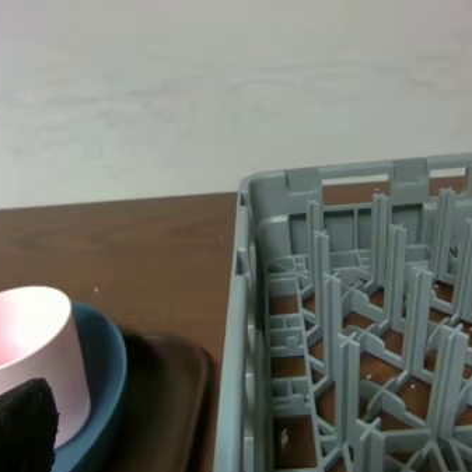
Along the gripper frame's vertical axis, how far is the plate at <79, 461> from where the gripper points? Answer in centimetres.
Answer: down 12.0 centimetres
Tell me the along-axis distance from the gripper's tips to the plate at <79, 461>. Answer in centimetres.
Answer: ~9.0 centimetres
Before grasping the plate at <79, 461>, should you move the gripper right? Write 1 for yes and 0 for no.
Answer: 0
